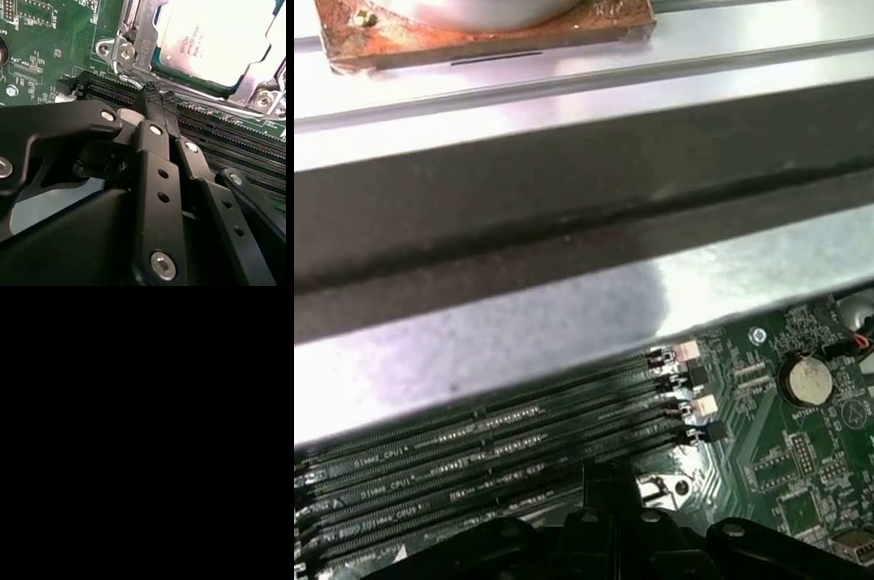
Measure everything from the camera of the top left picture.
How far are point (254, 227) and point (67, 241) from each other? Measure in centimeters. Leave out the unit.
6.4

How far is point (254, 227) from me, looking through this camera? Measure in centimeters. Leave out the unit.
10.6

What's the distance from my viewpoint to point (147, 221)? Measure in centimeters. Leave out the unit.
7.2

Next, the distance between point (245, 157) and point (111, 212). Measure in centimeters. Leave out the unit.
12.0

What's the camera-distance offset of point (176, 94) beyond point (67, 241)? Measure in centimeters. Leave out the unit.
10.2

